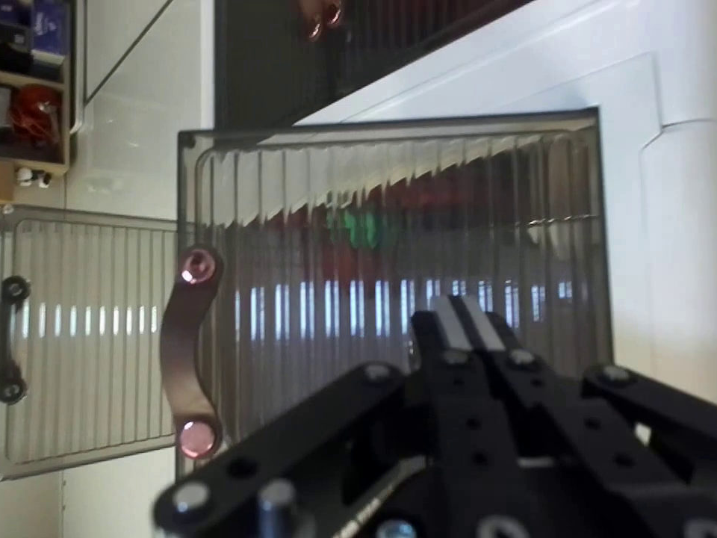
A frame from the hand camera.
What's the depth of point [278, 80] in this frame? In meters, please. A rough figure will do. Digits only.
0.45
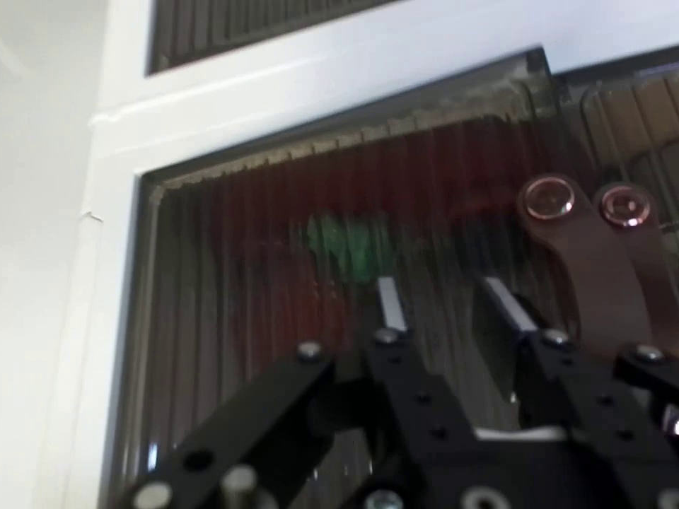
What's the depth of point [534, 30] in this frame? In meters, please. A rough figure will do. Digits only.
0.23
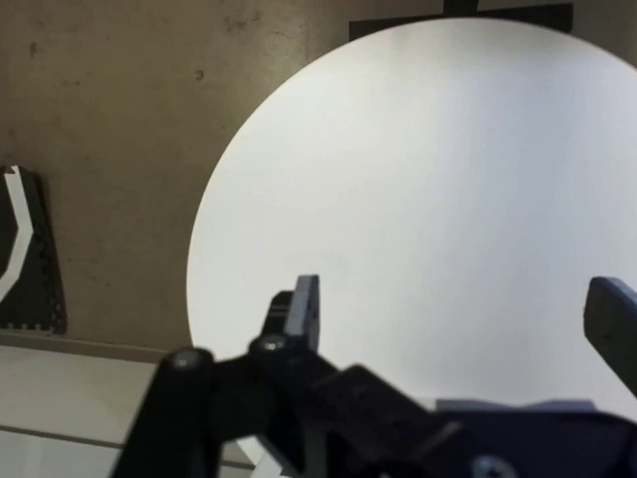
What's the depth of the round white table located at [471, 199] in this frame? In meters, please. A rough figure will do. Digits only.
0.77
